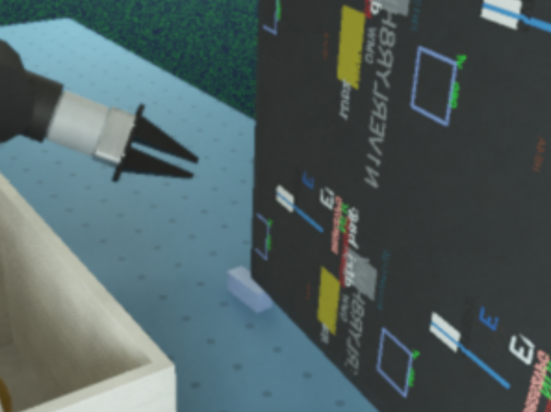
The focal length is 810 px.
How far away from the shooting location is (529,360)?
40.6 cm

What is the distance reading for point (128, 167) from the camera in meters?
0.849

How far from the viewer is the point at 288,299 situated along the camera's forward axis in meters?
0.634

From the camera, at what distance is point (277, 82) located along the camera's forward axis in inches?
22.90

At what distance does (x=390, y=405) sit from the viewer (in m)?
0.531

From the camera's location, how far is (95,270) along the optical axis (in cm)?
85.1
